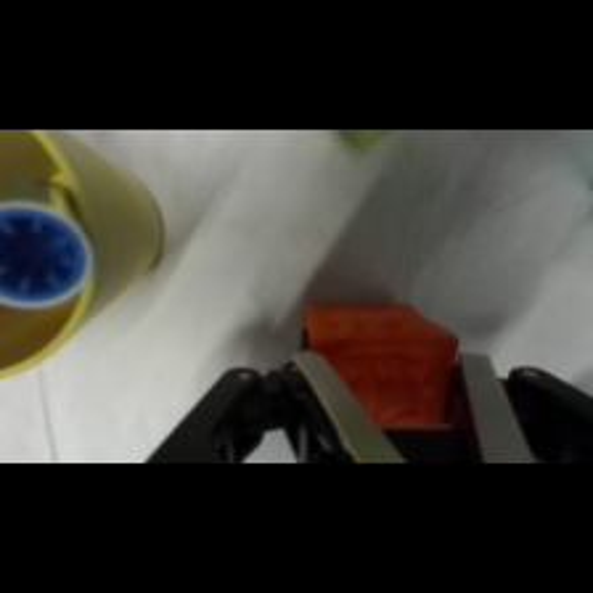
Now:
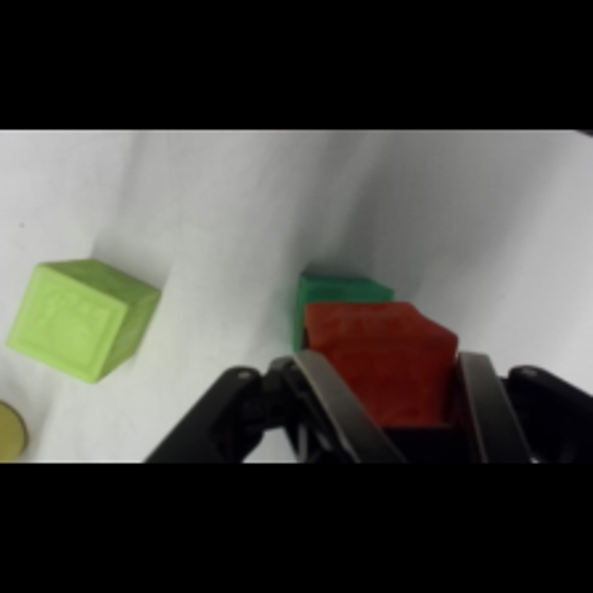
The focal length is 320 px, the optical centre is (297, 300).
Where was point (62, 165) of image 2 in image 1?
out of view
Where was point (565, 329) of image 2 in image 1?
out of view
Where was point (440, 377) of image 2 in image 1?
on the gripper
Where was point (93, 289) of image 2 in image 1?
out of view
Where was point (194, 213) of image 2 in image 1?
out of view
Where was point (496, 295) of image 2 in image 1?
out of view
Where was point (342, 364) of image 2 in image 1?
moved
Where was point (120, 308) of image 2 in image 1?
out of view
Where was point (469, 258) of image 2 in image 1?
out of view
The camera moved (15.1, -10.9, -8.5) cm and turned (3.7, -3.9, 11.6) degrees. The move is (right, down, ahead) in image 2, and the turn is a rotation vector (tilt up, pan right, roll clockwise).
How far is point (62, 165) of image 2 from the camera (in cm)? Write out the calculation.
In image 1: out of view, so can't triangulate
Depth ~ 21.7 cm
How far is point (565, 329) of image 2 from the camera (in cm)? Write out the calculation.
In image 1: out of view, so can't triangulate
Depth ~ 24.6 cm
